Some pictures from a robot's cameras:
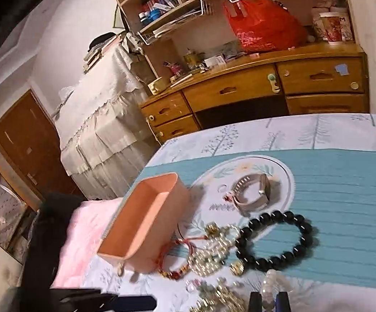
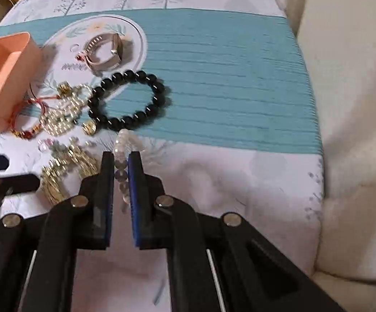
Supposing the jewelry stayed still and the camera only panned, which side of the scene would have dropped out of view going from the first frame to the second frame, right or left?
left
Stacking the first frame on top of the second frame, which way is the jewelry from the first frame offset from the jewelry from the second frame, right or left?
right
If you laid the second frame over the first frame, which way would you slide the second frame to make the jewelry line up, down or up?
down
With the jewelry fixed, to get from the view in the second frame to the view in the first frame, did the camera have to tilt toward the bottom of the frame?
no
